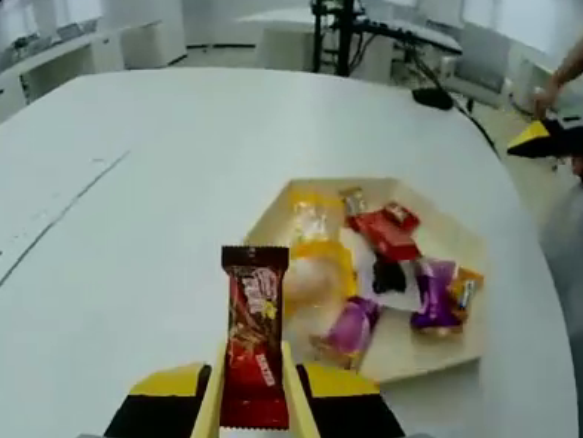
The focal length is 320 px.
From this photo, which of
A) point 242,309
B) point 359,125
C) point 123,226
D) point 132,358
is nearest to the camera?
point 242,309

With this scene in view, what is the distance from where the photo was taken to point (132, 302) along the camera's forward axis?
0.741 ft

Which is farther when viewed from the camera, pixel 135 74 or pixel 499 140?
pixel 499 140

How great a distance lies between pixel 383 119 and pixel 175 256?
421 mm

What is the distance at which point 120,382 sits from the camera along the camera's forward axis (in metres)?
0.174

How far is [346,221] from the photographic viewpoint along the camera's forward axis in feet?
0.976

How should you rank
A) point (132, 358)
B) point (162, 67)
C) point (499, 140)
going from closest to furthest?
point (132, 358)
point (499, 140)
point (162, 67)

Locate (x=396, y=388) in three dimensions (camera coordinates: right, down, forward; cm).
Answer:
(7.7, 11.5, 18.8)

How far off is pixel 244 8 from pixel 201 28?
2.460 feet

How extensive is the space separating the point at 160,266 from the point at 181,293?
38mm

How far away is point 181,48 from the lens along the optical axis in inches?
149.20

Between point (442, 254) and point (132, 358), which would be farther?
point (442, 254)

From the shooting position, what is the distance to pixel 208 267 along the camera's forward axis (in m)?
0.259

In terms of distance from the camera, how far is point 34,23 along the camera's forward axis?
319.1cm

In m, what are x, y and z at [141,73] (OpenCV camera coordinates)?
(-0.417, -0.428, 0.761)

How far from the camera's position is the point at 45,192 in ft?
1.094

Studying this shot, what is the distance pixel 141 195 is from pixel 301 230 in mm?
194

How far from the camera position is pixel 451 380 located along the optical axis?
0.189m

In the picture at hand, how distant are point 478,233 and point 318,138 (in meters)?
0.253

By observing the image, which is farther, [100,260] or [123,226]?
[123,226]

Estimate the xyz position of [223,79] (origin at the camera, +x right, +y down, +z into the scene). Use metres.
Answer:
(-0.150, -0.326, 0.666)

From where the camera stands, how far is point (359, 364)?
190 mm

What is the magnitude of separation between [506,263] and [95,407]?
395mm
